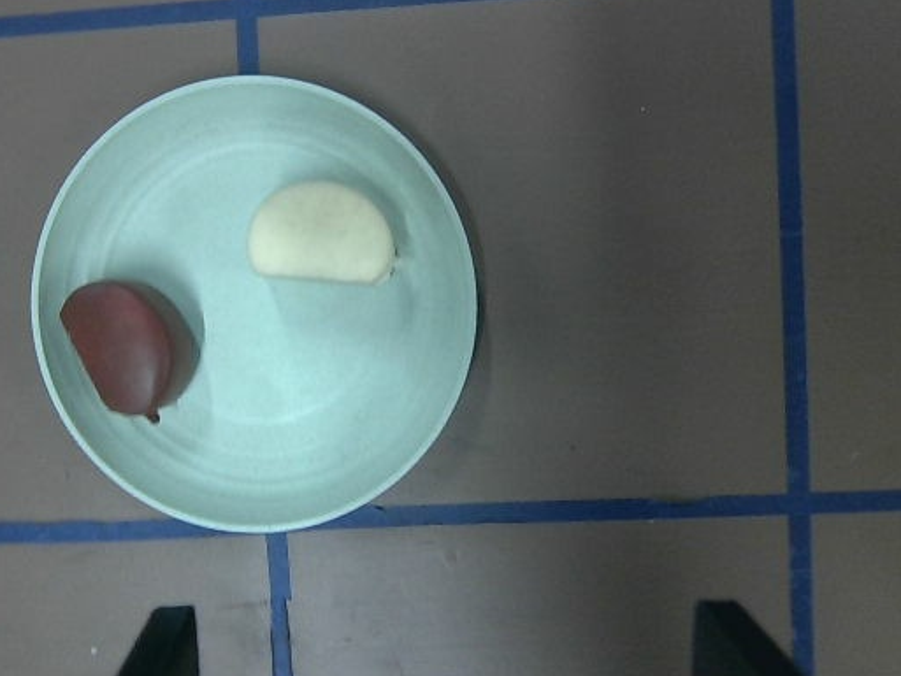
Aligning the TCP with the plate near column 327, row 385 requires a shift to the left.
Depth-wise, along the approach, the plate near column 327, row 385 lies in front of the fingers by 221 mm.
